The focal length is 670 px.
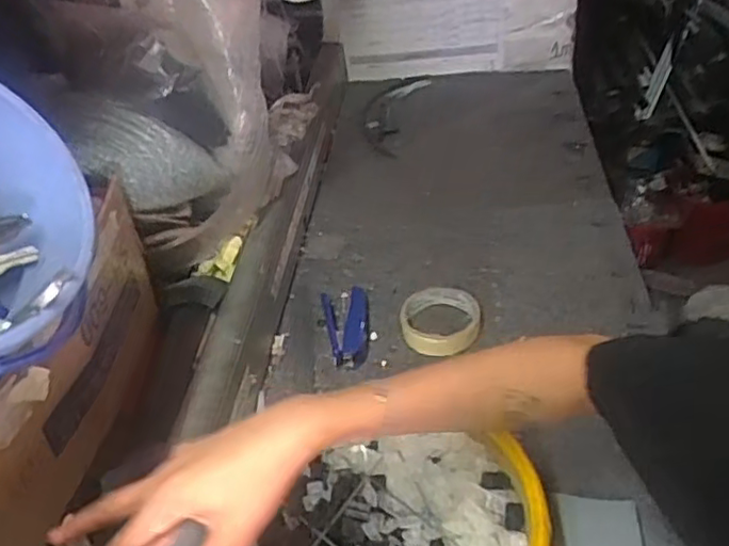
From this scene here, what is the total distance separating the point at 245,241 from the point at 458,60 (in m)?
0.666

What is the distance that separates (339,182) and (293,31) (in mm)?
248

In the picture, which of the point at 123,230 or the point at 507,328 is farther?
the point at 507,328

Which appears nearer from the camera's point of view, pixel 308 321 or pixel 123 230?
pixel 123 230

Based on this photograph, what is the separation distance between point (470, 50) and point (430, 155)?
293 mm

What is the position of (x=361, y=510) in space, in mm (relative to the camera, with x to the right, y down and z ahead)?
(-2, 180, 513)

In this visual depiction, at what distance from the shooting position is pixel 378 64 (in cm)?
124.3

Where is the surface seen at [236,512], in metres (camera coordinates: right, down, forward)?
(-0.072, 0.133, 0.376)

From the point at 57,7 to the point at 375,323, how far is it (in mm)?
461

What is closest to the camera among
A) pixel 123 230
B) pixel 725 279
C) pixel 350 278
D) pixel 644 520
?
pixel 644 520

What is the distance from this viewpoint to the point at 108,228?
566 mm

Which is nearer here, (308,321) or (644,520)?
(644,520)

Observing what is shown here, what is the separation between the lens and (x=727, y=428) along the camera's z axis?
1.069ft

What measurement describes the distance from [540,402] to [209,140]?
1.506 ft

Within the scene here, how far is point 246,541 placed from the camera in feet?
1.235

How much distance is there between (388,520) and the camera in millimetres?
501

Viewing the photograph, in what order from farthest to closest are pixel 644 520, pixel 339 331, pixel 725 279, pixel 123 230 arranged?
pixel 725 279 → pixel 339 331 → pixel 123 230 → pixel 644 520

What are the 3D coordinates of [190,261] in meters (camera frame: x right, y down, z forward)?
(-0.192, -0.012, 0.743)

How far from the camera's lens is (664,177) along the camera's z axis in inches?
86.52

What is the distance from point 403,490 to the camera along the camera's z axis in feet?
1.698

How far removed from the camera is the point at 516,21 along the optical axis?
1.189 m

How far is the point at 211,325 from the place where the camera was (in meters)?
0.708

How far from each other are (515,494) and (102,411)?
1.114 feet
